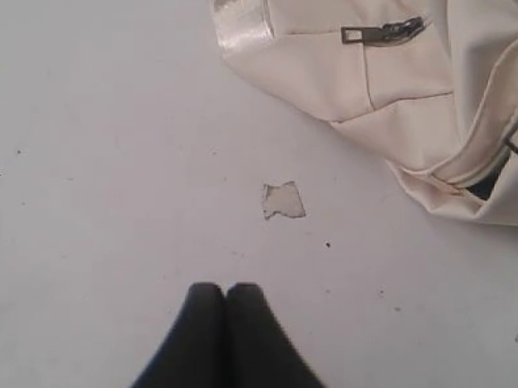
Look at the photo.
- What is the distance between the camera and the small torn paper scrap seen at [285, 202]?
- 32.1cm
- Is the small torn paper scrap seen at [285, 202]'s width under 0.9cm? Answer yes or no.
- No
